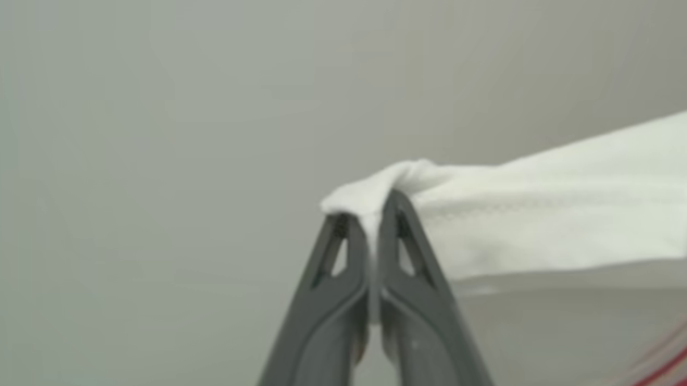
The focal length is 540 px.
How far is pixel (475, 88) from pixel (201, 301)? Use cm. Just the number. 24.7
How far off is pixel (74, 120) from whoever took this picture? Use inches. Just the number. 13.2
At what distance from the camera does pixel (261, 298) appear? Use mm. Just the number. 410
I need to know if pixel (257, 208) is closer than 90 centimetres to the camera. Yes
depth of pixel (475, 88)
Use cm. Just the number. 35.8
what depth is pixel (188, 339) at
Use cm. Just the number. 41.9
